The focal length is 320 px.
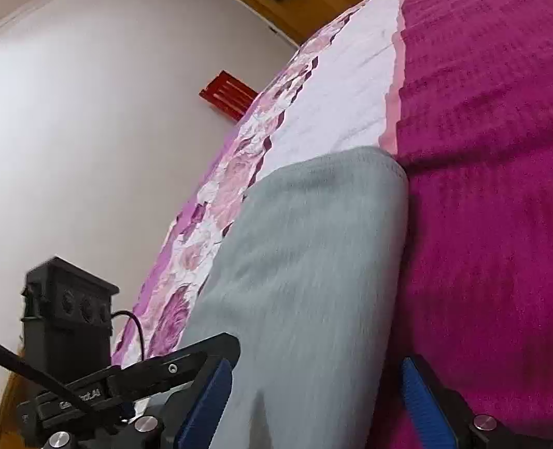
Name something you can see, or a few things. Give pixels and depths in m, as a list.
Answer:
- magenta cover (548, 239): 0.077 m

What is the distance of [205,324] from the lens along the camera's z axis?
0.604 feet

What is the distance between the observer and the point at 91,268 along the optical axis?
56.57 inches

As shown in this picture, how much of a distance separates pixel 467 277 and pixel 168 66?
2.450 meters

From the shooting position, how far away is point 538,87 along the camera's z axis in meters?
0.113

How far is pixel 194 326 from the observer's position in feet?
0.651

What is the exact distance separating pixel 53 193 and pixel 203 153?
98.6cm

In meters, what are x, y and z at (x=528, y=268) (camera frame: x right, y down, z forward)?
(0.081, 0.011, 0.079)

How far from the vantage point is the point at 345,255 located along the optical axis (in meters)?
0.121

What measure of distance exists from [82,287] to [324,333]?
0.651 feet

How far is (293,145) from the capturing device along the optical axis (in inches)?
13.98

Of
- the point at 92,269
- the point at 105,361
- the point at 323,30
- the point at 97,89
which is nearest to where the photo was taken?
the point at 105,361

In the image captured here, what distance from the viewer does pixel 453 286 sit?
0.101 metres

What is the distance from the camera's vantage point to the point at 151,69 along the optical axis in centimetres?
196.1

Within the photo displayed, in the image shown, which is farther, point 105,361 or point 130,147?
point 130,147

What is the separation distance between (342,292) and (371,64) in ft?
1.046

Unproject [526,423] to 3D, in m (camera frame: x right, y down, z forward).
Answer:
(0.066, 0.051, 0.052)

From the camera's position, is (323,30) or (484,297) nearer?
(484,297)
